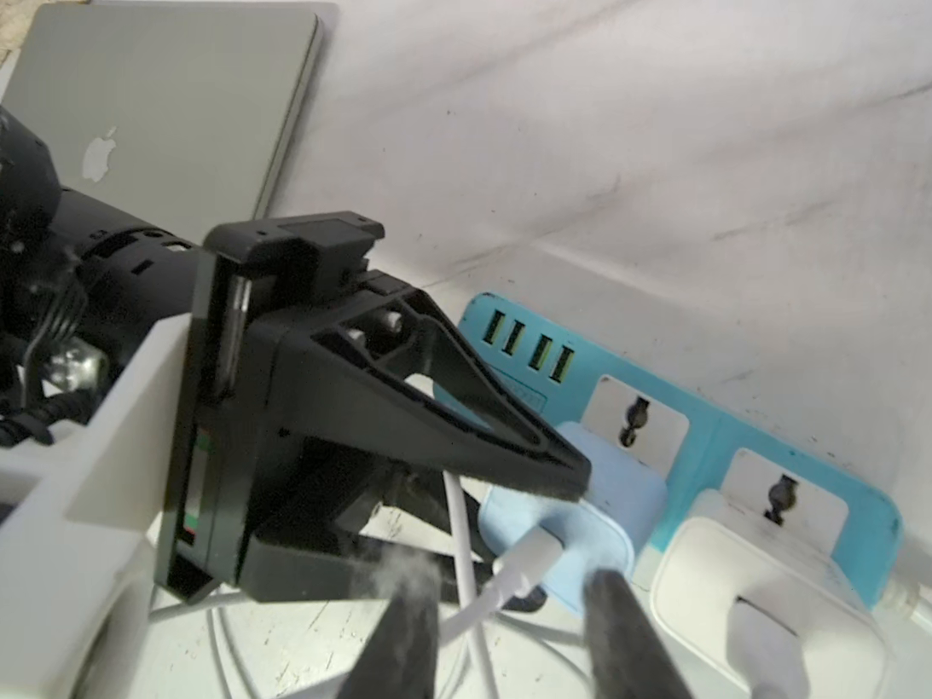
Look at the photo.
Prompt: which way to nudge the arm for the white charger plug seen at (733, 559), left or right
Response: Right, as far as I can tell.

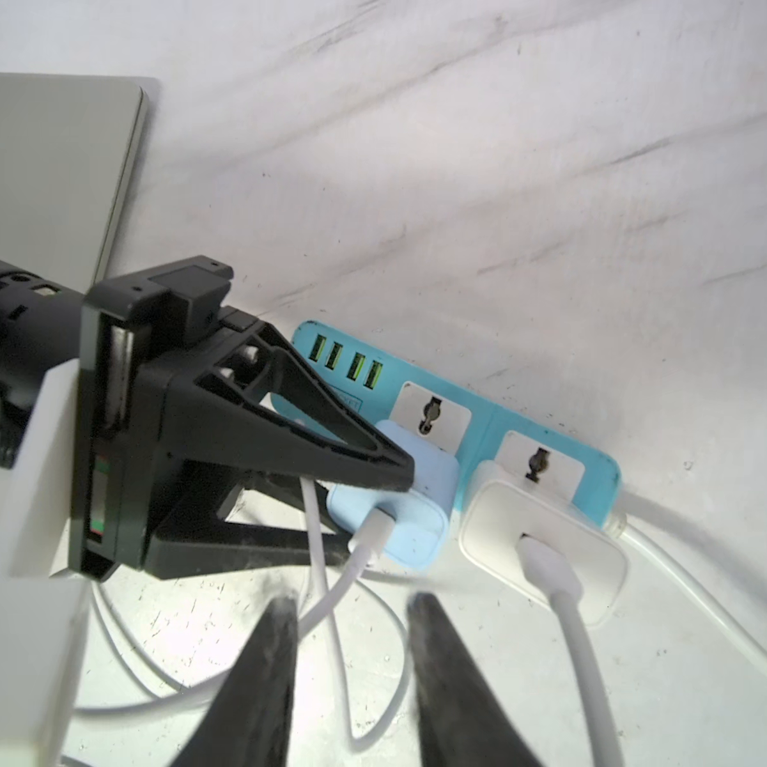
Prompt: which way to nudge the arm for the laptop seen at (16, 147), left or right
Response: Left, as far as I can tell.

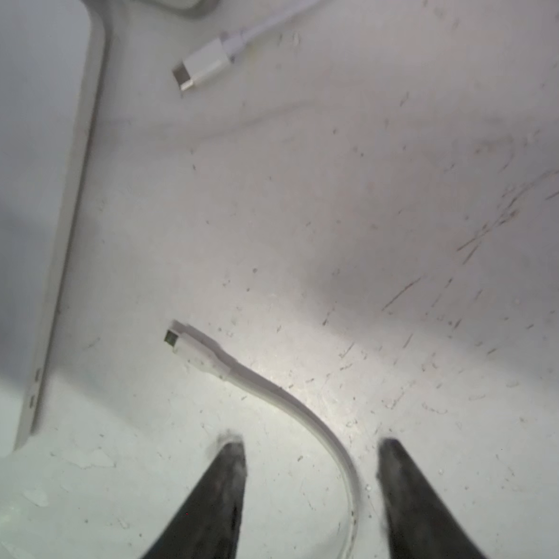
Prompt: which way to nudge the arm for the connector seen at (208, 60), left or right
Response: Left, as far as I can tell.

